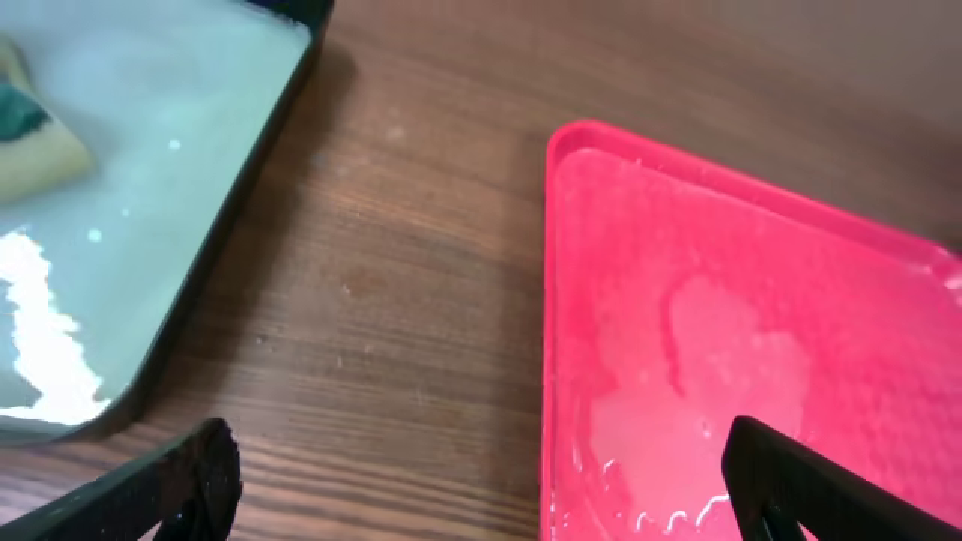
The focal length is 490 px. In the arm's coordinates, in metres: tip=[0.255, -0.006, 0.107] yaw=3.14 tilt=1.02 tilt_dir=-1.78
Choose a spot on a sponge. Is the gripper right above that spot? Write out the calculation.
Sponge: at (45, 157)
Spot straight below the gripper: (380, 501)
Gap right in the image ≈ -0.151 m
Gap up in the image ≈ 0.119 m
Image right, in the arm's axes = (cos(yaw), sin(yaw)) = (cos(3.14), sin(3.14)) = (-1.000, 0.002)
Image up, in the arm's axes = (-sin(yaw), cos(yaw)) = (-0.002, -1.000)
Move = gap right × image right + gap up × image up = -0.151 × (-1.000, 0.002) + 0.119 × (-0.002, -1.000) = (0.151, -0.119) m
Goal = tip + move = (0.255, -0.006) + (0.151, -0.119) = (0.406, -0.125) m
Distance to move = √(0.151² + (-0.119)²) = 0.192 m
Lined up (within 0.02 m)? 0.192 ≥ 0.02, so no
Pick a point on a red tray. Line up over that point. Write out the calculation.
Red tray: at (743, 302)
Spot straight below the gripper: (380, 501)
Gap right in the image ≈ 0.224 m
Gap up in the image ≈ 0.127 m
Image right, in the arm's axes = (cos(yaw), sin(yaw)) = (cos(3.14), sin(3.14)) = (-1.000, 0.002)
Image up, in the arm's axes = (-sin(yaw), cos(yaw)) = (-0.002, -1.000)
Move = gap right × image right + gap up × image up = 0.224 × (-1.000, 0.002) + 0.127 × (-0.002, -1.000) = (-0.224, -0.127) m
Goal = tip + move = (0.255, -0.006) + (-0.224, -0.127) = (0.031, -0.133) m
Distance to move = √((-0.224)² + (-0.127)²) = 0.257 m
Lined up already (within 0.02 m)? 0.257 ≥ 0.02, so no
